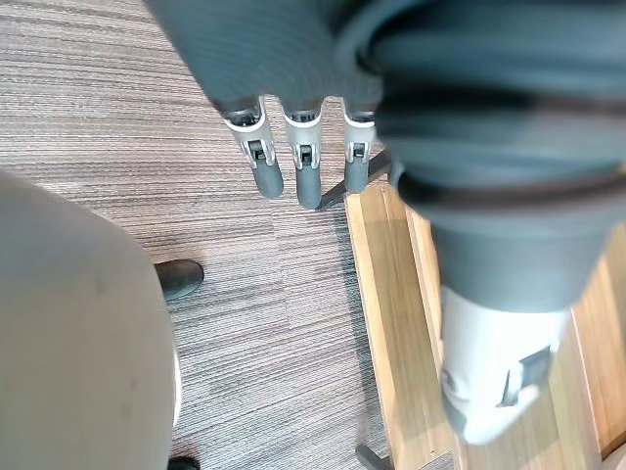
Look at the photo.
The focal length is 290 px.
**Question:** Tell me which of the spot at pixel x=344, y=27 and the spot at pixel x=206, y=368 sits nearer to the lens.
**Answer:** the spot at pixel x=344, y=27

**Question:** Tell me which of the spot at pixel x=458, y=399 and the spot at pixel x=247, y=331 sits nearer to the lens.
**Answer:** the spot at pixel x=458, y=399

**Question:** Tell me which of the spot at pixel x=218, y=165 and the spot at pixel x=118, y=435 sits nearer to the lens.
**Answer:** the spot at pixel x=118, y=435

**Question:** At what distance from the camera does the spot at pixel x=123, y=102 appear? No need to be exact.
**Answer:** 506 mm

**Question:** Measure the straight-line distance from the spot at pixel x=218, y=165 to the spot at pixel x=247, y=331. No need to be exact.
**Answer:** 318 mm

